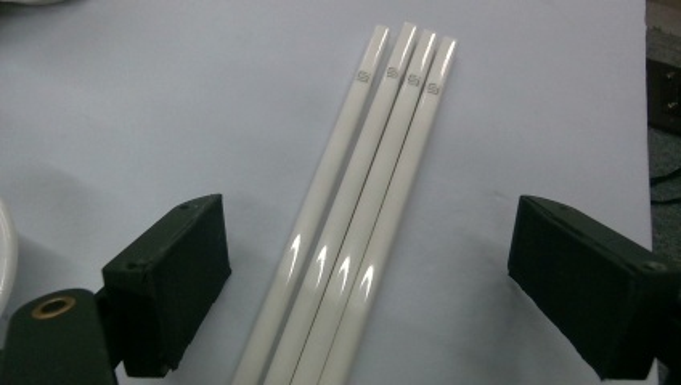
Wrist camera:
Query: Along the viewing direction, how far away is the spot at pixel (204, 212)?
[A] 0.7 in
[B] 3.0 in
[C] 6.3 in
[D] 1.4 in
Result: B
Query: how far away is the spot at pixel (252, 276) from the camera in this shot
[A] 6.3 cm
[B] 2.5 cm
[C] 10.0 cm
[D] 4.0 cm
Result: C
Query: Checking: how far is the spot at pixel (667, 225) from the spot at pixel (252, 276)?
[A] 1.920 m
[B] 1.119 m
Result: B
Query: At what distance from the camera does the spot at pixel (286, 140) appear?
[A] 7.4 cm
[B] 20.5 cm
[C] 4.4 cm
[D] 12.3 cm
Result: D
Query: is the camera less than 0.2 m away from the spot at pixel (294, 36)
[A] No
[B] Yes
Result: B
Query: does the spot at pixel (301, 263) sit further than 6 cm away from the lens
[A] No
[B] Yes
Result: B
